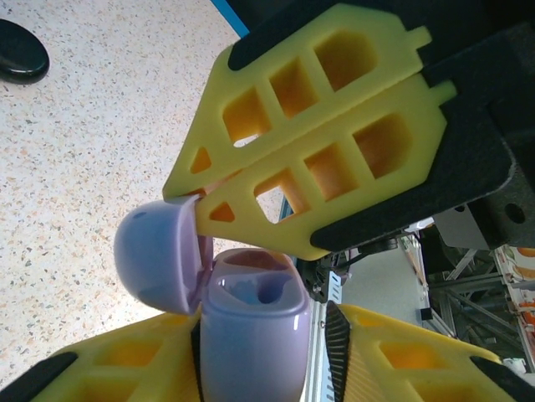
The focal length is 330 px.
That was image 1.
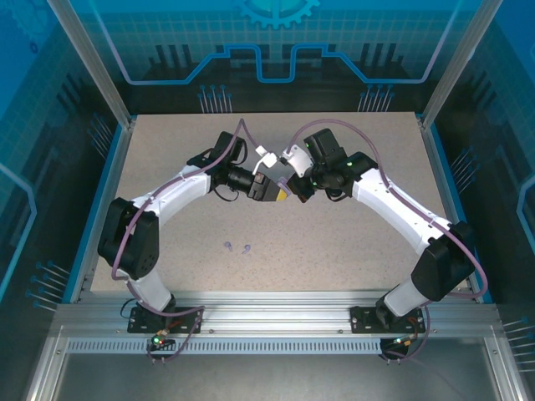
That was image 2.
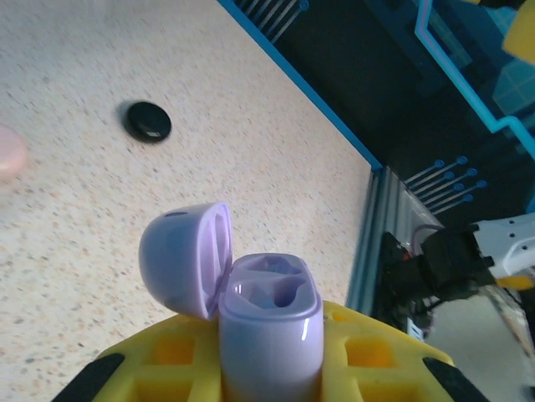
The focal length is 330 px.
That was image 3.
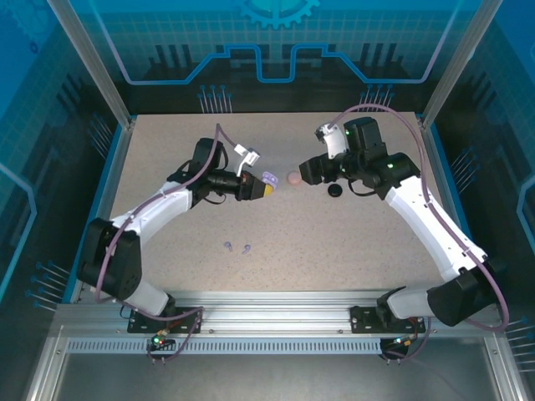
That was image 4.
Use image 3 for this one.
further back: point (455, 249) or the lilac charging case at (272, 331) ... Point (455, 249)
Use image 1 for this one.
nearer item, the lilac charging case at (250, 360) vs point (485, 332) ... The lilac charging case at (250, 360)
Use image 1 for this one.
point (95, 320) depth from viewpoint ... 24 centimetres
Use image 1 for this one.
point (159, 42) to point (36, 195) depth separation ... 16 centimetres
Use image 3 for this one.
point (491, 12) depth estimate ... 52 centimetres
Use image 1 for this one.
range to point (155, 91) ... 37 centimetres
